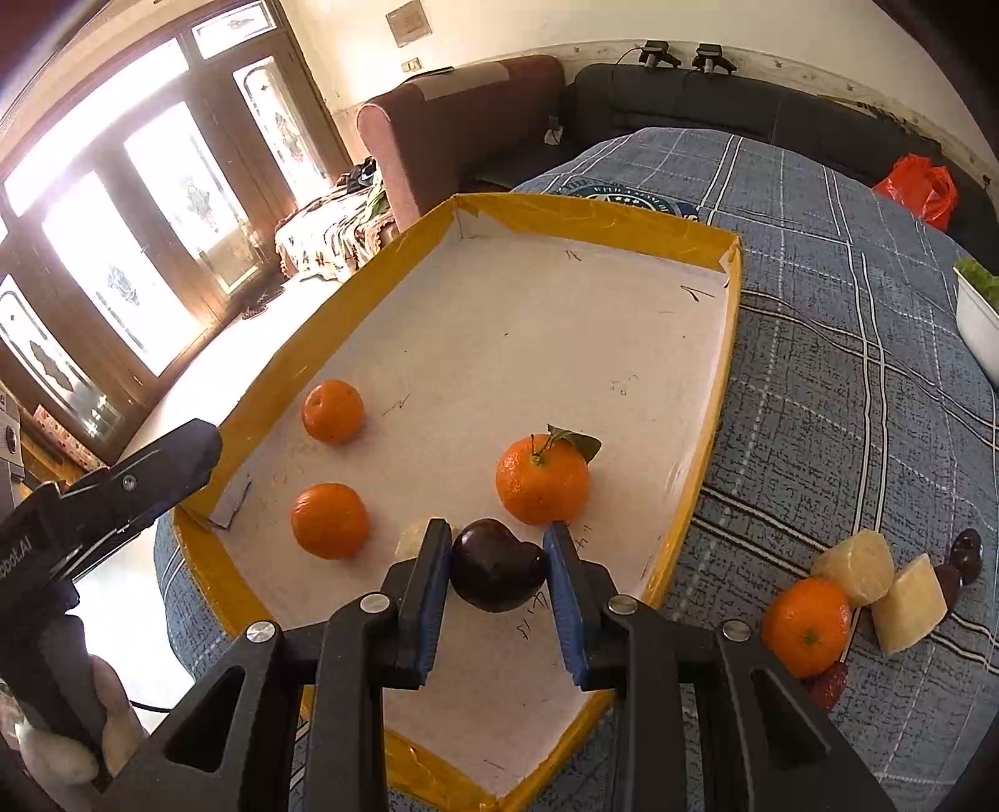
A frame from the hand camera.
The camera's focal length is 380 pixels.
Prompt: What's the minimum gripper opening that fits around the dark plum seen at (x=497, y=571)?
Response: 2.8 centimeters

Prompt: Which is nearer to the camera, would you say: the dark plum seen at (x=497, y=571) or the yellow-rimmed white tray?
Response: the dark plum

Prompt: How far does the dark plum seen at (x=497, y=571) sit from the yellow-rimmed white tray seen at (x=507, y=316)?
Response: 17.2 centimeters

